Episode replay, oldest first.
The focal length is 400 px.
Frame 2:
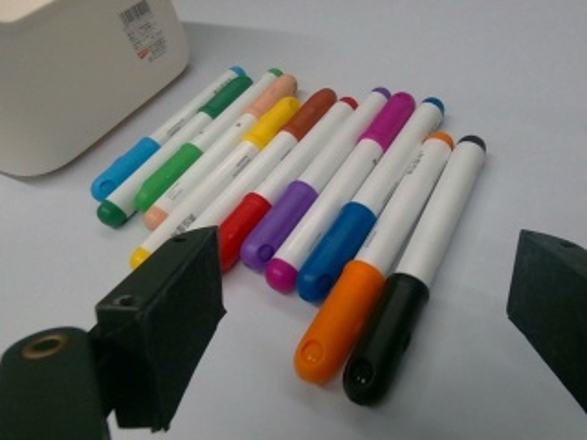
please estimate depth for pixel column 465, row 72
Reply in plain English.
From the lens, pixel column 465, row 72 is about 25.1cm away.
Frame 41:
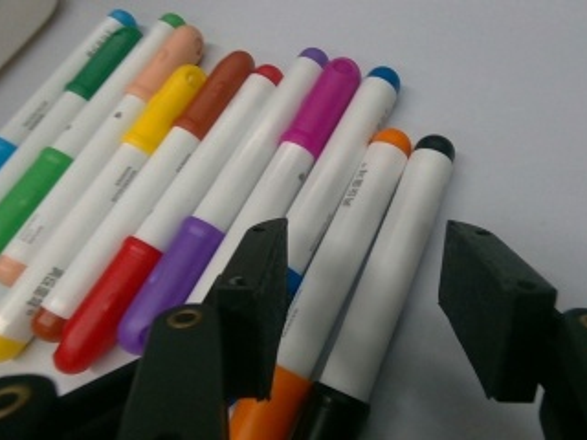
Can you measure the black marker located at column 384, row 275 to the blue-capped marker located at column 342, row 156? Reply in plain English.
From the black marker located at column 384, row 275 to the blue-capped marker located at column 342, row 156 it is 4.8cm.
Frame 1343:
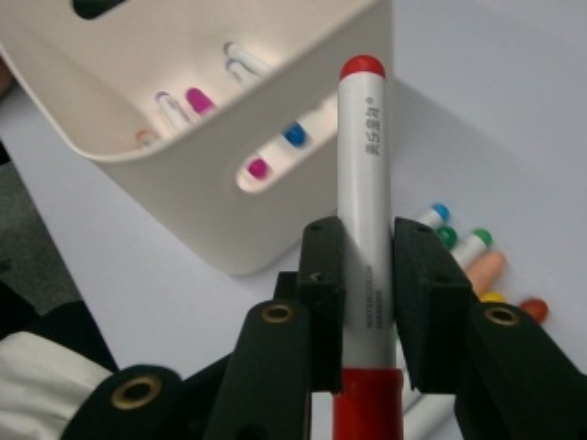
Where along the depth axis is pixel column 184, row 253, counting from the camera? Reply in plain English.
The distance between the lens and pixel column 184, row 253 is 31.3cm.
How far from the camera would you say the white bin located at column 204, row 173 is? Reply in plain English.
From the lens, the white bin located at column 204, row 173 is about 18.4cm away.
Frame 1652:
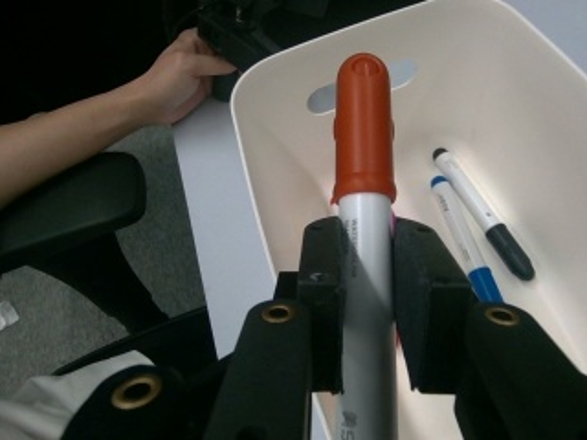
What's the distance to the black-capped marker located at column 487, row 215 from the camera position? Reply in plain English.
The black-capped marker located at column 487, row 215 is at a depth of 30.1cm.
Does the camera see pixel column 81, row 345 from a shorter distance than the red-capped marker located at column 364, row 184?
nope
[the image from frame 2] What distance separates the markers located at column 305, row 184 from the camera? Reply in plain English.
The depth at the markers located at column 305, row 184 is 19.7cm.
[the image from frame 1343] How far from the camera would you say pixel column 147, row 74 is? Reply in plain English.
From the lens, pixel column 147, row 74 is about 39.5cm away.
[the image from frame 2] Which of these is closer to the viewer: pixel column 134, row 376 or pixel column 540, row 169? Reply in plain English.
Comparing how far pixel column 134, row 376 and pixel column 540, row 169 are from the camera, the nearer is pixel column 134, row 376.
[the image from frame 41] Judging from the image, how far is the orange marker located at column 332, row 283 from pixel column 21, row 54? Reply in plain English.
As the crow flies, the orange marker located at column 332, row 283 to pixel column 21, row 54 is 23.5cm.
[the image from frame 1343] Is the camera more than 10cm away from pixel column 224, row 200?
yep
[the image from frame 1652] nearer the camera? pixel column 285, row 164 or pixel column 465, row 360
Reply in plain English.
Comparing how far pixel column 285, row 164 and pixel column 465, row 360 are from the camera, the nearer is pixel column 465, row 360.
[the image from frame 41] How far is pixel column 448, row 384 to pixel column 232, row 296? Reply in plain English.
From pixel column 448, row 384 to pixel column 232, row 296 it is 8.1cm.
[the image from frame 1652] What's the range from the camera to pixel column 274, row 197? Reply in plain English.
Seen from the camera, pixel column 274, row 197 lies at a depth of 25.6cm.
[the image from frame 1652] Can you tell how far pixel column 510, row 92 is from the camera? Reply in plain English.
The depth at pixel column 510, row 92 is 25.8cm.
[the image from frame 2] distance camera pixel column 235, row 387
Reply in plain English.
As far as I can tell, pixel column 235, row 387 is 15.4cm from the camera.
